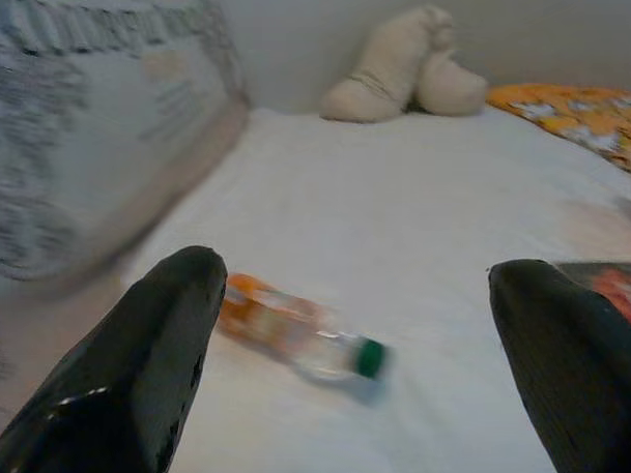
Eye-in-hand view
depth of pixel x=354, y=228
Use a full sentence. The camera's distance to pixel x=354, y=228 comes out to 59.3 cm.
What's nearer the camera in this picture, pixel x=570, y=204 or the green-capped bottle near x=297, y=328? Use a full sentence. In this photo, of pixel x=570, y=204 and the green-capped bottle near x=297, y=328, the one closer to the camera is the green-capped bottle near x=297, y=328.
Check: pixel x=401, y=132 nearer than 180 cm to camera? Yes.
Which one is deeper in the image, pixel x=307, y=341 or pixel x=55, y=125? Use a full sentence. Comparing pixel x=307, y=341 and pixel x=55, y=125, the more distant object is pixel x=55, y=125.
